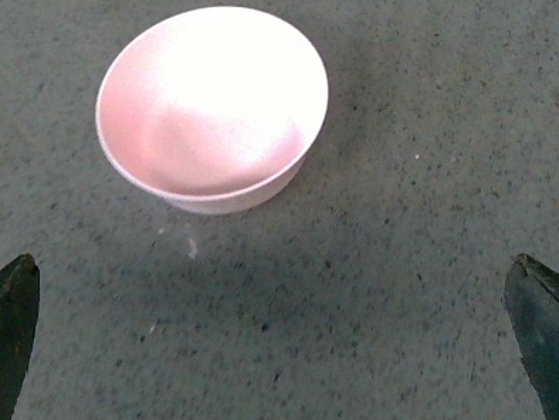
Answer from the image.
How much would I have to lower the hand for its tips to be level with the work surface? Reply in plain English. I'd estimate 17.3 centimeters.
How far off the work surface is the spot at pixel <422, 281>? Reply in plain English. It's 0.0 centimeters up.
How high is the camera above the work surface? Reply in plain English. It's 26.9 centimeters up.
